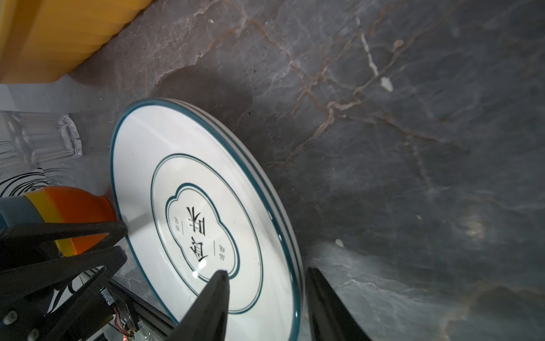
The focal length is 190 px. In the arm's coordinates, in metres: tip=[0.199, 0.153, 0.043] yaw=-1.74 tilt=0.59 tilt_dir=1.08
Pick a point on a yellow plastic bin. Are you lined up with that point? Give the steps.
Yellow plastic bin: pixel (52, 32)
Going straight down, the gripper lands at: (278, 258)
Gap right in the picture ≈ -0.155 m
Gap up in the picture ≈ 0.121 m
Picture right, in the arm's axes = (cos(yaw), sin(yaw)) = (cos(-1.74), sin(-1.74)) = (-0.168, -0.986)
Picture up, in the arm's axes = (-sin(yaw), cos(yaw)) = (0.986, -0.168)
Move = gap right · picture right + gap up · picture up = -0.155 · (-0.168, -0.986) + 0.121 · (0.986, -0.168) = (0.145, 0.133) m
Target = tip + move = (0.199, 0.153) + (0.145, 0.133) = (0.344, 0.286) m
Length of the move = √(0.145² + 0.133²) = 0.197 m
Lined up (within 0.02 m)? 0.197 ≥ 0.02, so no
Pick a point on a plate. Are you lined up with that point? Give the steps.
Plate: pixel (203, 213)
Going straight down, the gripper lands at: (278, 258)
Gap right in the picture ≈ -0.077 m
Gap up in the picture ≈ -0.002 m
Picture right, in the arm's axes = (cos(yaw), sin(yaw)) = (cos(-1.74), sin(-1.74)) = (-0.168, -0.986)
Picture up, in the arm's axes = (-sin(yaw), cos(yaw)) = (0.986, -0.168)
Move = gap right · picture right + gap up · picture up = -0.077 · (-0.168, -0.986) + (-0.002) · (0.986, -0.168) = (0.011, 0.076) m
Target = tip + move = (0.199, 0.153) + (0.011, 0.076) = (0.210, 0.229) m
Length of the move = √(0.011² + 0.076²) = 0.077 m
Lined up (within 0.02 m)? 0.077 ≥ 0.02, so no
